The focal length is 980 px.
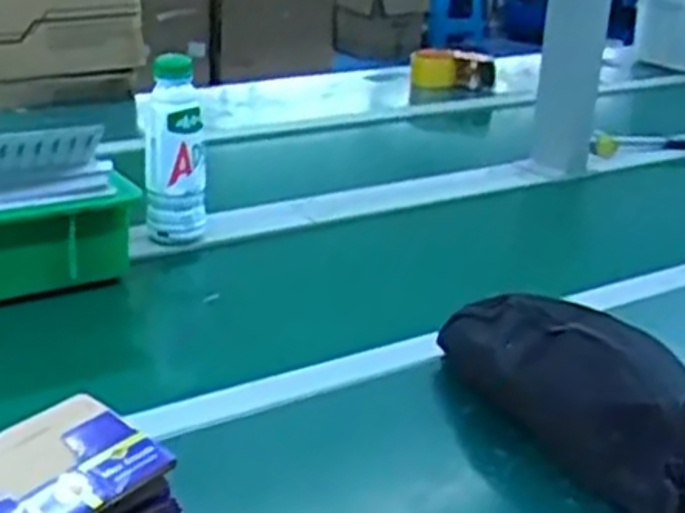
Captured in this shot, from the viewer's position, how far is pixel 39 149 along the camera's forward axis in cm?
89.5

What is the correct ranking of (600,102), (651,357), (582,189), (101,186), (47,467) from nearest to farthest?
(47,467) < (651,357) < (101,186) < (582,189) < (600,102)

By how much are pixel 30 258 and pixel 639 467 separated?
587 mm

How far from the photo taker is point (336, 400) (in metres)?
0.822

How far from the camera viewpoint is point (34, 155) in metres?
0.903

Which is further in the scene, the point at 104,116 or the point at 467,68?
the point at 467,68

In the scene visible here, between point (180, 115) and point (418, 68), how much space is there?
1.134 metres

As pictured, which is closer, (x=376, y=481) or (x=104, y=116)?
(x=376, y=481)

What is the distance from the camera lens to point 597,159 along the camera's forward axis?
4.747ft

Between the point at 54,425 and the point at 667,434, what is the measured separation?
0.404 m

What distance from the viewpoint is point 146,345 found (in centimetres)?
106.8

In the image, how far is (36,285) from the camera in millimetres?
960

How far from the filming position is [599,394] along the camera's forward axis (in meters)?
0.717

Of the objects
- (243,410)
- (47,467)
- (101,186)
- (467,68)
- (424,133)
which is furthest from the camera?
(467,68)

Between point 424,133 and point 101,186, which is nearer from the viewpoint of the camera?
point 101,186

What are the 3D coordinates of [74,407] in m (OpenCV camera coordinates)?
(-0.162, 0.092, 0.593)

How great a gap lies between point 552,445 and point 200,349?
51.0 cm

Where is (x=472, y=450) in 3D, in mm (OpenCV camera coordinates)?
(102, 152, 773)

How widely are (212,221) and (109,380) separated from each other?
0.692 ft

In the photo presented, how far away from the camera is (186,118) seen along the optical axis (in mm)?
1047

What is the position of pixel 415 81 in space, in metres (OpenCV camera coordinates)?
(0.157, -0.380, 2.129)

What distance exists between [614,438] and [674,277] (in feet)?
1.395

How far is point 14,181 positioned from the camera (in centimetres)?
89.2
